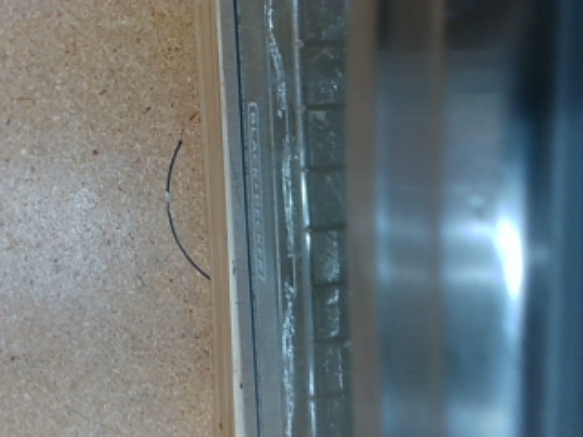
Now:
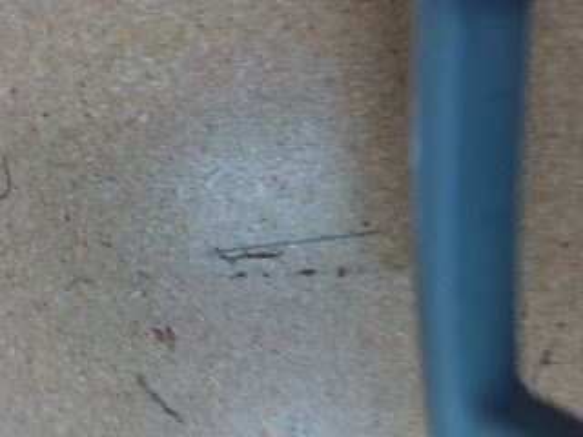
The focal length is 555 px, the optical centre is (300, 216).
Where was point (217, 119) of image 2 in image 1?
out of view
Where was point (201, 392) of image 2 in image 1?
out of view
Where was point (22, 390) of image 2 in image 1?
out of view
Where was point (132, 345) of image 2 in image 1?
out of view
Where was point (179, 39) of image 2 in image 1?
out of view
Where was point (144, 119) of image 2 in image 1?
out of view
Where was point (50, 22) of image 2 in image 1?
out of view
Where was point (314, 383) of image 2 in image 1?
out of view
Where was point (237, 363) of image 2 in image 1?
out of view
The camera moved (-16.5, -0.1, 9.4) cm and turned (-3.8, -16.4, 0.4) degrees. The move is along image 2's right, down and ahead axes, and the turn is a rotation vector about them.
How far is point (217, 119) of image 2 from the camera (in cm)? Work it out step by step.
In image 1: out of view, so can't triangulate
Estimated depth ≈ 19.0 cm
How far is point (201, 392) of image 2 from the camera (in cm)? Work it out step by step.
In image 1: out of view, so can't triangulate
Estimated depth ≈ 21.3 cm
